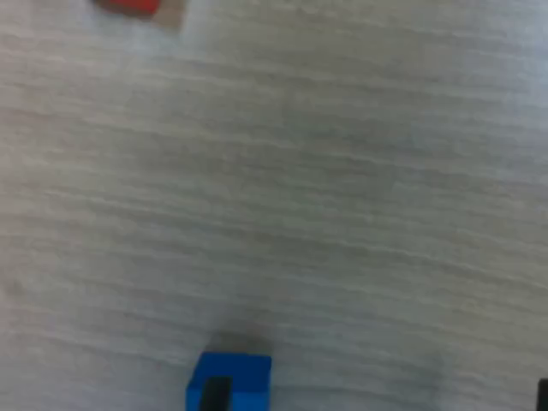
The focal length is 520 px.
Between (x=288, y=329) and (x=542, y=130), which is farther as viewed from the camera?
(x=288, y=329)

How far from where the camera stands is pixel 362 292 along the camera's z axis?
7.13 inches

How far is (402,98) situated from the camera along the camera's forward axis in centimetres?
16.7

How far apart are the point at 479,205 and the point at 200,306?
0.10 m

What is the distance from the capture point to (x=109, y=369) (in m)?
0.20

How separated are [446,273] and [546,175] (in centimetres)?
4.4

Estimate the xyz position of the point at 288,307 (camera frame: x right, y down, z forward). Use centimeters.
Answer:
(0.6, 3.6, 18.4)

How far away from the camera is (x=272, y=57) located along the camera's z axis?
0.549 feet

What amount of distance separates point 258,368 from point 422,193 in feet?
0.27

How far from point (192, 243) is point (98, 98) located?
0.06m

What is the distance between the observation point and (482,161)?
16.9 cm

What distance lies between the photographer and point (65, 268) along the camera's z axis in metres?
0.19

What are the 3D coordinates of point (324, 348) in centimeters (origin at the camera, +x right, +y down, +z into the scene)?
(1.8, 5.0, 18.7)

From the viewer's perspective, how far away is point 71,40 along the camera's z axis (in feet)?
0.56

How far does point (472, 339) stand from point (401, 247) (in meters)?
0.04

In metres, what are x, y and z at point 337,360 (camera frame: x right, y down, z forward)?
(0.023, 0.055, 0.187)

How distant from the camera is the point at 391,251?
177mm

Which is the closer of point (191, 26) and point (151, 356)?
point (191, 26)

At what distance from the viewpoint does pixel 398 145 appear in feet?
0.56

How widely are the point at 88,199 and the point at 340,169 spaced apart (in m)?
0.09
